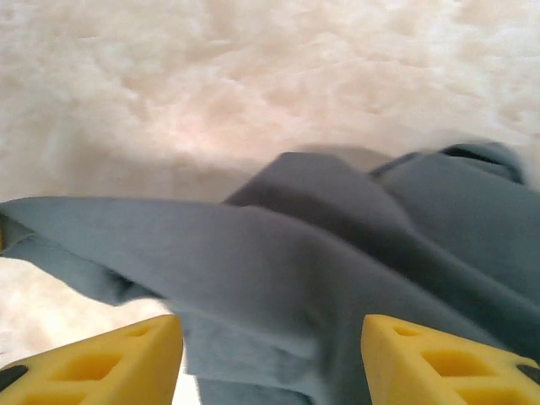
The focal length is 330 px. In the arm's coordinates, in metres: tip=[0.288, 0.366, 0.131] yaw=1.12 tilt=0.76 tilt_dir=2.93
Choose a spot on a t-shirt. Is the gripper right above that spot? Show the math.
T-shirt: pixel (295, 270)
Where the gripper would land: (300, 320)
Error right in the image ≈ -0.002 m
Error up in the image ≈ 0.022 m
Image right, in the arm's axes = (cos(yaw), sin(yaw)) = (cos(1.12), sin(1.12)) = (0.436, 0.900)
Image up, in the arm's axes = (-sin(yaw), cos(yaw)) = (-0.900, 0.436)
Move = error right × image right + error up × image up = -0.002 × (0.436, 0.900) + 0.022 × (-0.900, 0.436) = (-0.021, 0.008) m
Goal = tip + move = (0.288, 0.366) + (-0.021, 0.008) = (0.267, 0.374) m
Length of the move = √((-0.021)² + 0.008²) = 0.022 m
Lined up (within 0.02 m)? 0.022 ≥ 0.02, so no
